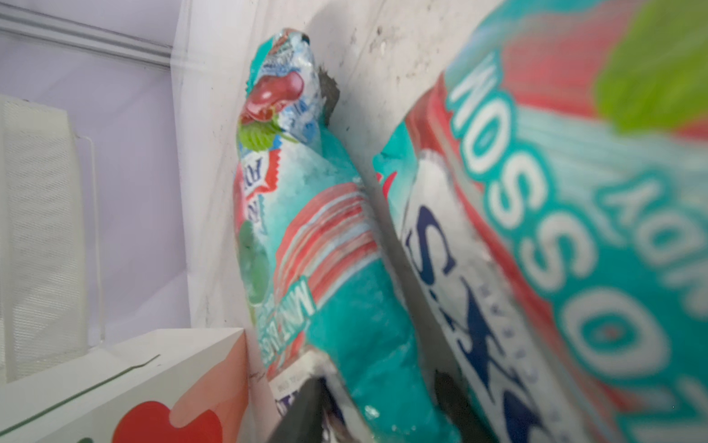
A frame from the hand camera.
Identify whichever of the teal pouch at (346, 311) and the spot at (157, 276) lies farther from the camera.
The spot at (157, 276).

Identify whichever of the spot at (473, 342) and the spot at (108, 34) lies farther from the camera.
The spot at (108, 34).

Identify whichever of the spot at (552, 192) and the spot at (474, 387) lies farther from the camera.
The spot at (474, 387).

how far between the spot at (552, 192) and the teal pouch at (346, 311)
2.3 inches.

